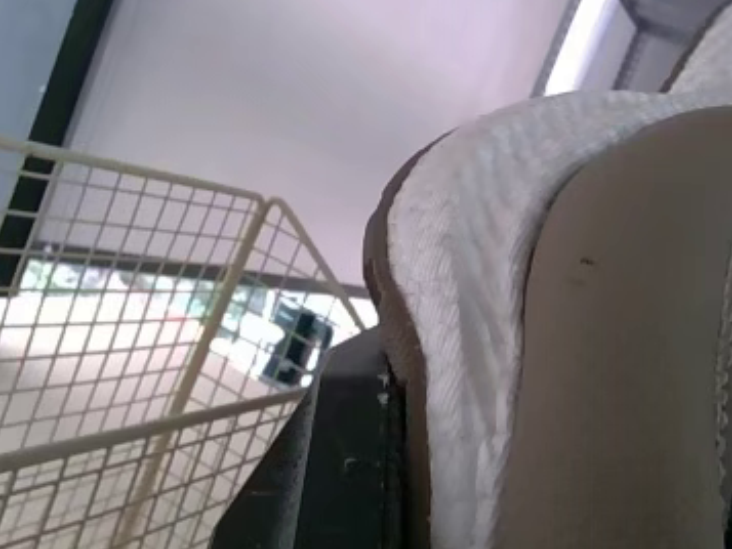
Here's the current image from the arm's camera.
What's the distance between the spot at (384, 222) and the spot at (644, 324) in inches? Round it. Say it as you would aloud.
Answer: One inch
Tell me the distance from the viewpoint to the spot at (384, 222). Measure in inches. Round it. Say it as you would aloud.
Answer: Three inches
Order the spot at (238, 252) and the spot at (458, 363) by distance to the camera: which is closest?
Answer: The spot at (458, 363)
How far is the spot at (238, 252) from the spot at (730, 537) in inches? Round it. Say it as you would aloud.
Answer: Eleven inches
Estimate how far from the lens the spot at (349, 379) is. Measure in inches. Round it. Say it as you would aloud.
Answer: Three inches
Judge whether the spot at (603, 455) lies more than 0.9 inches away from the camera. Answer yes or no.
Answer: Yes
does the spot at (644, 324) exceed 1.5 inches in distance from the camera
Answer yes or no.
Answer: Yes
